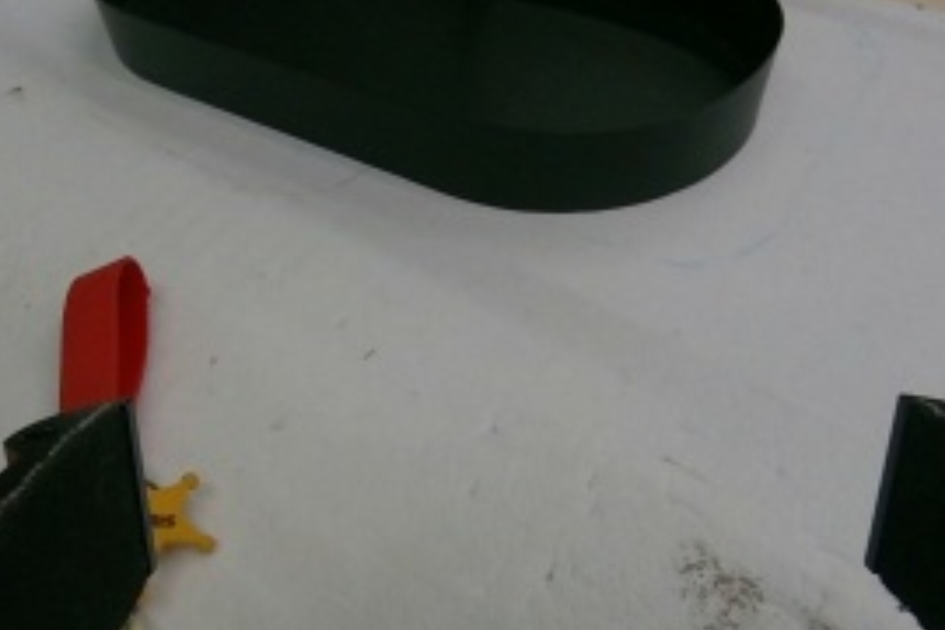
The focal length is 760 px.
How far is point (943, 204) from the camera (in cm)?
23.7
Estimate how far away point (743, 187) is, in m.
0.249
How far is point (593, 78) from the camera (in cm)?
29.3
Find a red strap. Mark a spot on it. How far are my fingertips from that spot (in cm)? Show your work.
Where the fingertips would meet: pixel (486, 439), depth ≈ 11.2 cm
Red strap: pixel (103, 320), depth ≈ 20.4 cm
Ahead = object depth - fingertip depth = 20.4 - 11.2 = 9.2 cm
Right of the fingertips ≈ -9.6 cm
Down from the fingertips ≈ -2.6 cm
Straight-line distance = sqrt(ahead^2 + right^2 + down^2) = sqrt(9.2^2 + (-9.6)^2 + (-2.6)^2) = 13.5 cm
